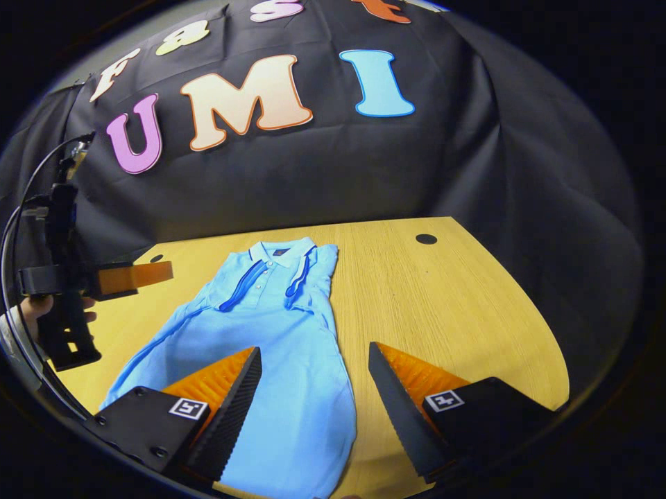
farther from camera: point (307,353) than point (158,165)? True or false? False
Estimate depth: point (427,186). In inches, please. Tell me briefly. Maybe 23.6 inches.
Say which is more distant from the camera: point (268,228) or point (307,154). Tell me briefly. Point (268,228) is further away.
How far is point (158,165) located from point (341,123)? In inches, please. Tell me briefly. It's about 22.0 inches.
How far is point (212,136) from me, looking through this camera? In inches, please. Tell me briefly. I'd estimate 18.0 inches.
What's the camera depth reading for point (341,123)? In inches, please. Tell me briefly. Roughly 19.0 inches.
